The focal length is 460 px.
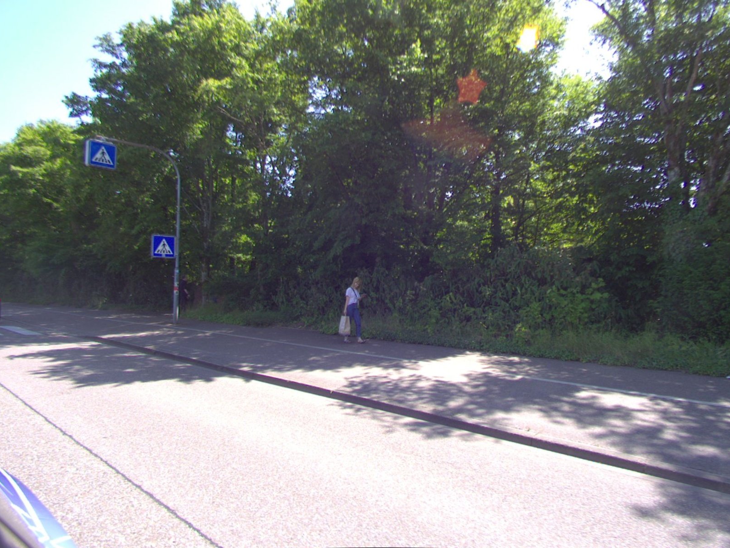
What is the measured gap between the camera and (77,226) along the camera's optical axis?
28153 mm

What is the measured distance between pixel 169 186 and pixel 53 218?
17.1 metres

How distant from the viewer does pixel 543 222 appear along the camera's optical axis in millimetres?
15847

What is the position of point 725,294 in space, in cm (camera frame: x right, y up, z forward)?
(608, -34, 739)

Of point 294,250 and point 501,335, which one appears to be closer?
point 501,335

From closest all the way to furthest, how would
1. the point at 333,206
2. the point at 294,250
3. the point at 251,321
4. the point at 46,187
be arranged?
the point at 333,206 < the point at 251,321 < the point at 294,250 < the point at 46,187

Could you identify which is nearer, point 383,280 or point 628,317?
point 628,317

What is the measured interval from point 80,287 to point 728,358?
35546 mm

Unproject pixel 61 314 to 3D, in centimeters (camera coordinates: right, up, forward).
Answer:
(-1656, -216, 2567)

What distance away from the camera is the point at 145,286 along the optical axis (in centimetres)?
2644

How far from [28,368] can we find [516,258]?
10471mm

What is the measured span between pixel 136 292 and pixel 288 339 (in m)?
16.3

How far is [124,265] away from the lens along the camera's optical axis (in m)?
24.1

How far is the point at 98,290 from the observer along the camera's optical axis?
3022 centimetres

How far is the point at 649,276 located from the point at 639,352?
3.38 meters

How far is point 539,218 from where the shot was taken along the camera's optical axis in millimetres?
15203

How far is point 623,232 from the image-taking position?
10443 mm

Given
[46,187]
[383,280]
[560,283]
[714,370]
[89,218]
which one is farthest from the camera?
[46,187]

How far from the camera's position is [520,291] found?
435 inches

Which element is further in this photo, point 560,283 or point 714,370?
point 560,283

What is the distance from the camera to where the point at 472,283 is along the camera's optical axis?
12.0 meters

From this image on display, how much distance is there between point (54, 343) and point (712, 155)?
17.6 m

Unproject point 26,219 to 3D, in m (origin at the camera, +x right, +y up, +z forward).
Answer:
(-25.31, 3.95, 35.31)
